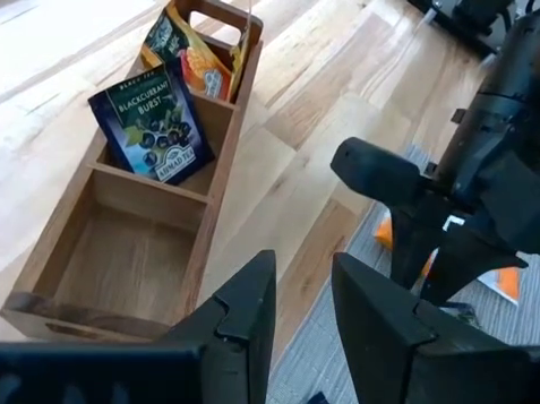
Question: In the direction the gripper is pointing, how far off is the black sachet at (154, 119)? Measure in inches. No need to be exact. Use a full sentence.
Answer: Moving straight along its axis, the tool tip reaches the level of the black sachet at (154, 119) after 5 inches.

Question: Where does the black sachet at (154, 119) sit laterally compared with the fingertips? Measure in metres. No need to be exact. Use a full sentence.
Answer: The TCP must translate sideways to align with the black sachet at (154, 119), by 0.09 metres left.

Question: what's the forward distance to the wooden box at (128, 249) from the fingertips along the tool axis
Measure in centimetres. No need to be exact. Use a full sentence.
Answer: In the pointing direction, the distance still to close between the jaws and the wooden box at (128, 249) is 11 centimetres.

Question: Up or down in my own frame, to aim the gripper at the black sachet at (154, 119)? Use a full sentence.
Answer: To aim directly at the black sachet at (154, 119), the end effector must shift, in its own frame, up.

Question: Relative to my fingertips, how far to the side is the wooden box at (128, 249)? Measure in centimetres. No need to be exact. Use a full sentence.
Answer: Compared with the fingertips, the wooden box at (128, 249) sits off to the side by 10 centimetres left.

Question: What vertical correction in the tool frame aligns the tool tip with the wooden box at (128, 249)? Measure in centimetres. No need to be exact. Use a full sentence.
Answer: The up/down offset of the wooden box at (128, 249) from the tool axis, in the tool frame, is 5 centimetres down.

